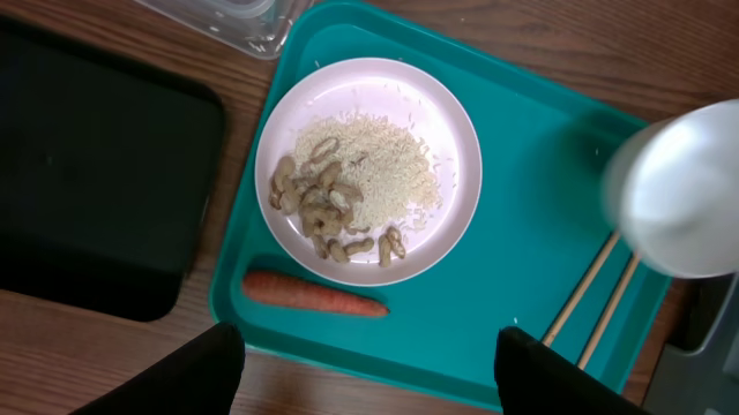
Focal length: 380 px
Input: To move toward the white plate @ (371,85), should the gripper go up or down in the image?
Output: Up
Input: From the white plate @ (371,85), is the carrot down or up in the frame?
Output: Down
Input: From the gripper, is the carrot toward the left or right edge of the image?
Output: Left
